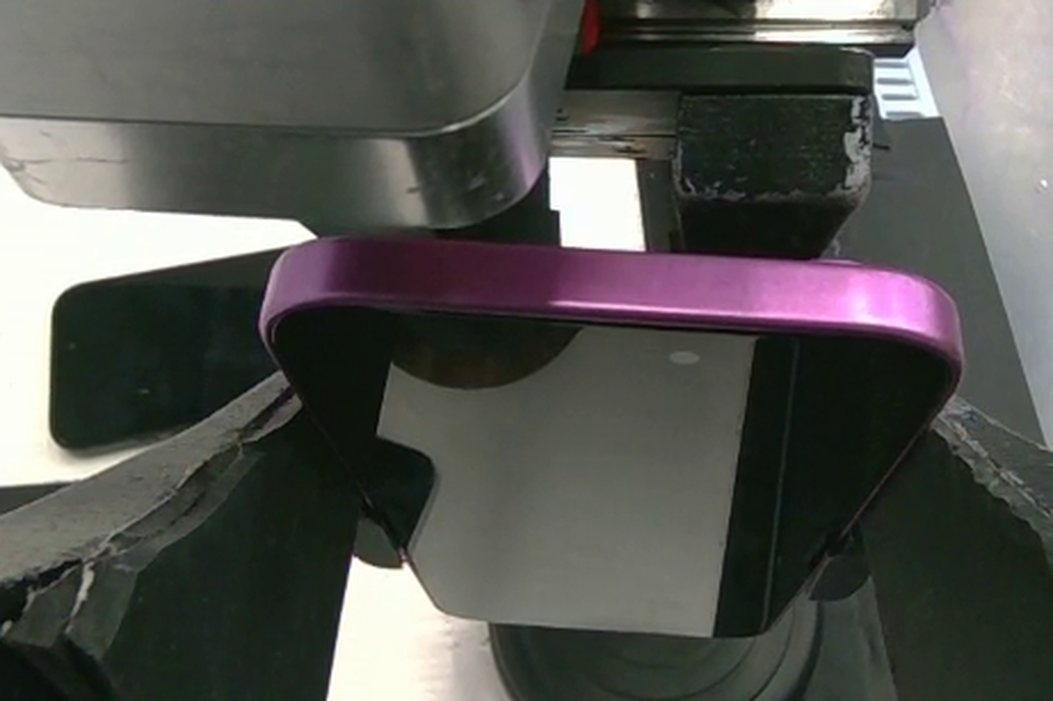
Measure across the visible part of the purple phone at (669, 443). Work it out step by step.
True size ≈ 6.7 cm
Opposite edges: (321, 424), (902, 457)
Size in pixels = √((902 - 321)² + (457 - 424)²) = 582 px
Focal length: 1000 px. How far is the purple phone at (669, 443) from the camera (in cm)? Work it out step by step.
Distance = focal length · true size / size in pixels = 1000 · 6.7 / 582 = 11.5 cm
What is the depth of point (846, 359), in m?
0.10
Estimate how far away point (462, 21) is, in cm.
6.2
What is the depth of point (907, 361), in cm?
9.6
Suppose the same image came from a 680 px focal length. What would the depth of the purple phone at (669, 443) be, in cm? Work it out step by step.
Distance = focal length · true size / size in pixels = 680 · 6.7 / 582 = 7.8 cm
